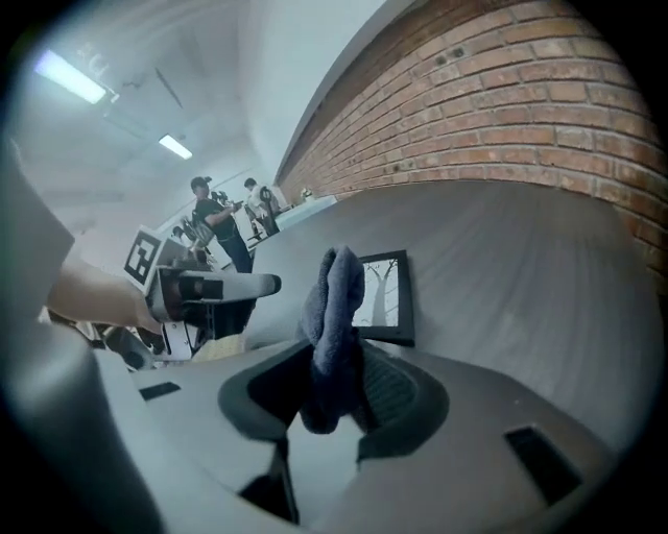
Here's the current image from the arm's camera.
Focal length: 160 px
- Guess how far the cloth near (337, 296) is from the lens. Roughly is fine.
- Roughly 0.10 m.
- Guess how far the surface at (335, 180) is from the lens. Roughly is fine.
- Roughly 1.32 m.
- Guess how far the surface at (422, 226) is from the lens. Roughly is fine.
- Roughly 0.31 m.
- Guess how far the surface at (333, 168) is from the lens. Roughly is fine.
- Roughly 1.23 m.
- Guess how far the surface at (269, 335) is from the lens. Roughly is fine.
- Roughly 0.21 m.
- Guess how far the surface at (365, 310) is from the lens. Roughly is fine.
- Roughly 0.18 m.
